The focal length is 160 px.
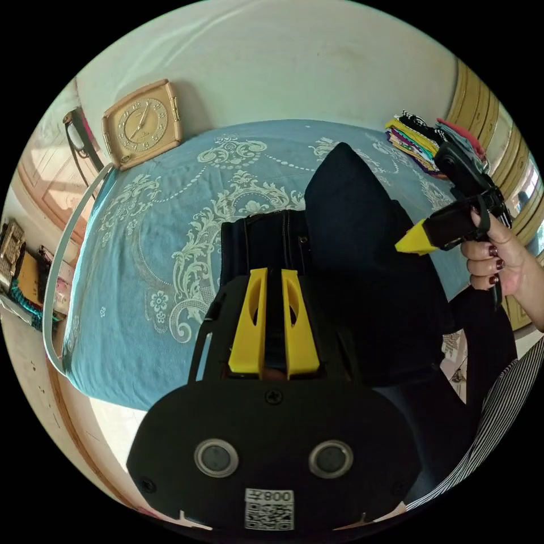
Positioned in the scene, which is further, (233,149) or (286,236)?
(233,149)

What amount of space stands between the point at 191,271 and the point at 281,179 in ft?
1.385

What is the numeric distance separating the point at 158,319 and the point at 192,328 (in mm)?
100

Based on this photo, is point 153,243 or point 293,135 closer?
point 153,243

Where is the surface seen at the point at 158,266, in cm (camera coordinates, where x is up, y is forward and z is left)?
(3.2, 37.4, 32.0)

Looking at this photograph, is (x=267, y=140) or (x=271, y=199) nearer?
(x=271, y=199)

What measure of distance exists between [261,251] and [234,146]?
68.7 centimetres

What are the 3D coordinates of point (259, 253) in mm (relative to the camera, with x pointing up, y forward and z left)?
(52, 335, 31)

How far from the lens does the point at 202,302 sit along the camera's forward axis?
13.30 inches

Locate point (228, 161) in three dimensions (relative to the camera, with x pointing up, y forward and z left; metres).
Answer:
(0.498, 0.560, 0.198)

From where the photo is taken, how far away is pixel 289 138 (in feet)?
2.151

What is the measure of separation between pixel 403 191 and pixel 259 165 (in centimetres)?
64.0

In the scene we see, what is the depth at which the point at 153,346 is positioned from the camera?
29.3 centimetres

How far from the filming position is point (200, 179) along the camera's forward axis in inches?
20.25

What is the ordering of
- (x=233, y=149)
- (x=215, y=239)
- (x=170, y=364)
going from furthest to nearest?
(x=233, y=149)
(x=215, y=239)
(x=170, y=364)

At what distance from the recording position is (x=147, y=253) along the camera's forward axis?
391mm

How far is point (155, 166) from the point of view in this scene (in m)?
0.605

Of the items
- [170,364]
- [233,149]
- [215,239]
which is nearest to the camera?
[170,364]

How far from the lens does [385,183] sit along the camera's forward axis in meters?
0.520

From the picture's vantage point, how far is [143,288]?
0.348 meters

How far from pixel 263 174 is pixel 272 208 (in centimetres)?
19.7

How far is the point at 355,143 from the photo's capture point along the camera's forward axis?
682 millimetres

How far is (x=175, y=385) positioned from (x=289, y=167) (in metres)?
0.767
